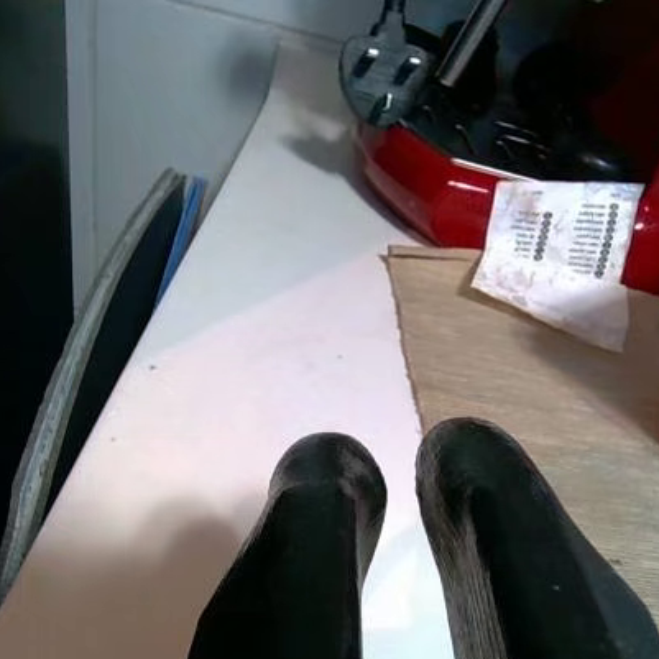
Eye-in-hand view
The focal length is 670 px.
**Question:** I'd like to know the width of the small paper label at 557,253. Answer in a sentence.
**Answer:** A gripper closing on the small paper label at 557,253 needs an opening of about 0.071 m.

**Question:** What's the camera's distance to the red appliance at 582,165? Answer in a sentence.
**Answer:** The range from the camera to the red appliance at 582,165 is 0.360 m.

